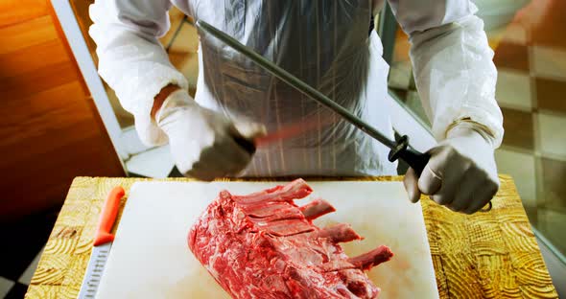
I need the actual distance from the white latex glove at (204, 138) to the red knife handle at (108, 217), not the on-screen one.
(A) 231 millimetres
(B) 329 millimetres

A

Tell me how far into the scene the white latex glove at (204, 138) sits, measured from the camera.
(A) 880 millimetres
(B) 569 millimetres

A

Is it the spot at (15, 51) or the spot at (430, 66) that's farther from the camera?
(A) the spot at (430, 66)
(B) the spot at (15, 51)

B

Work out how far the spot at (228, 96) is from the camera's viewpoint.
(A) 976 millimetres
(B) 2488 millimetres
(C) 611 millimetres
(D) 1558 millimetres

A

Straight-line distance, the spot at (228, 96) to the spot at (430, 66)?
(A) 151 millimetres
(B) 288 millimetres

B

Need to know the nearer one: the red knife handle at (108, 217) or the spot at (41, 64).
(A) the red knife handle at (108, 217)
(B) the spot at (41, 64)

A

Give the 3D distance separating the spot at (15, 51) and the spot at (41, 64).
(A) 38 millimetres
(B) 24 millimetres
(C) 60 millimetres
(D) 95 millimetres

C

